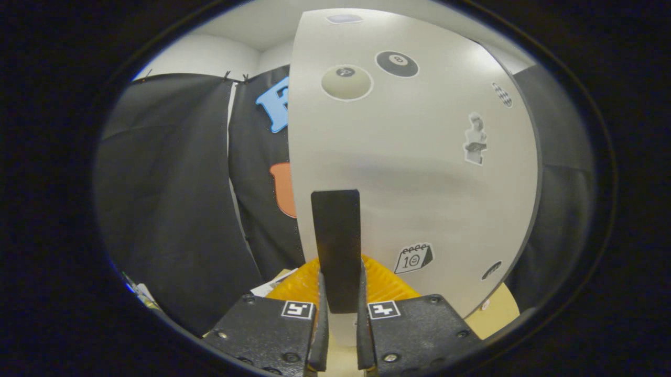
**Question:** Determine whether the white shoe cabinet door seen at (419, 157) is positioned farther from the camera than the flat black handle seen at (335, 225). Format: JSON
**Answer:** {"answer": true}

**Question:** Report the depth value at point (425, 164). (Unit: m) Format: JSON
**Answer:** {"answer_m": 0.138}

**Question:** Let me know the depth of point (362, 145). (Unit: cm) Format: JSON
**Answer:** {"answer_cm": 13.5}

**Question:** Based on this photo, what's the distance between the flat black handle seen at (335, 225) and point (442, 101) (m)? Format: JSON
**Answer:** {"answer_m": 0.171}

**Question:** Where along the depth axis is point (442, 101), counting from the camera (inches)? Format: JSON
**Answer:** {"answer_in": 4.9}

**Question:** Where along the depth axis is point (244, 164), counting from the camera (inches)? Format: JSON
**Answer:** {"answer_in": 26.0}

